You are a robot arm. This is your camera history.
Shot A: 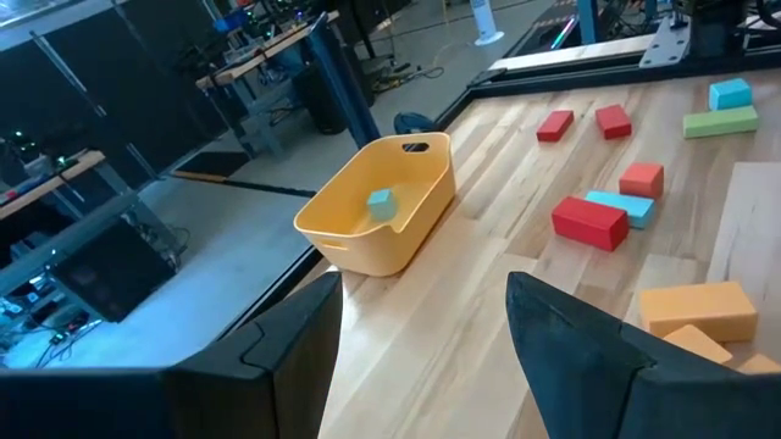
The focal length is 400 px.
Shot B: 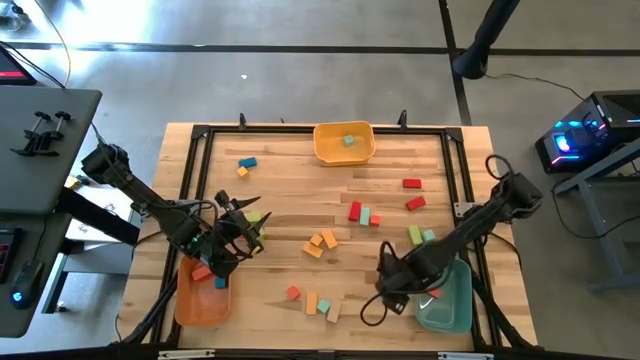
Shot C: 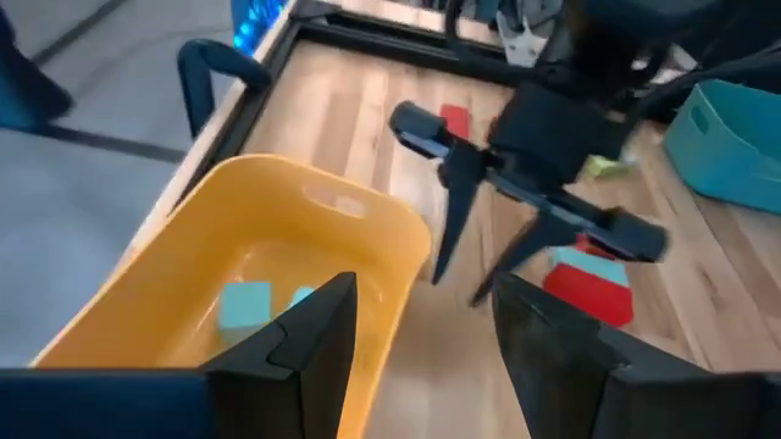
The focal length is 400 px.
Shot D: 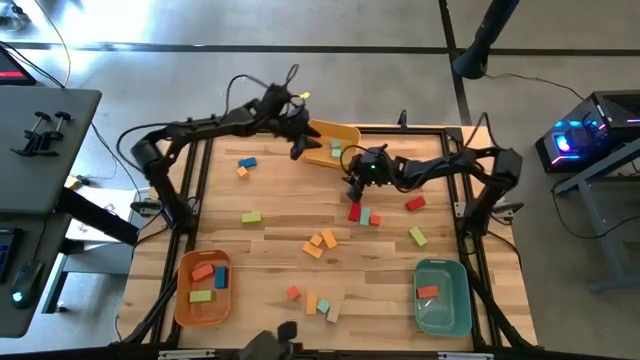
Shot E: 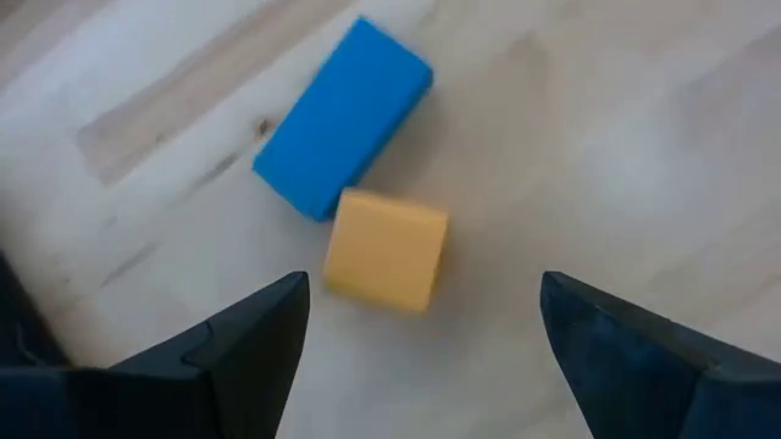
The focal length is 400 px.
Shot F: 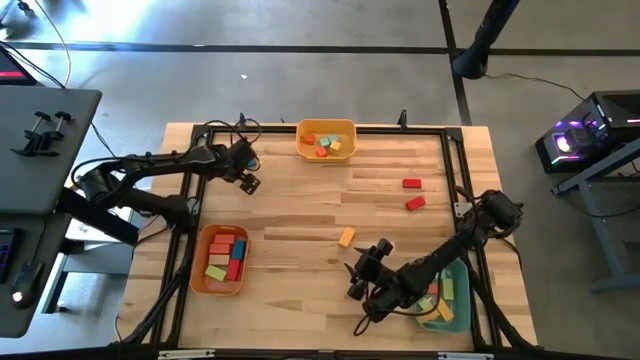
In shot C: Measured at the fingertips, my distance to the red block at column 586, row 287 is 0.245 m.
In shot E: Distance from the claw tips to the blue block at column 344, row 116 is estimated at 0.058 m.
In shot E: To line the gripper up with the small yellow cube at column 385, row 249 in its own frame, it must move 0.011 m up.
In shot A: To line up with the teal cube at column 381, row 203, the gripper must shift left.
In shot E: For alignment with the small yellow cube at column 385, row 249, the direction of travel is left.
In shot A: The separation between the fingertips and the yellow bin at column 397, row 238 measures 0.320 m.
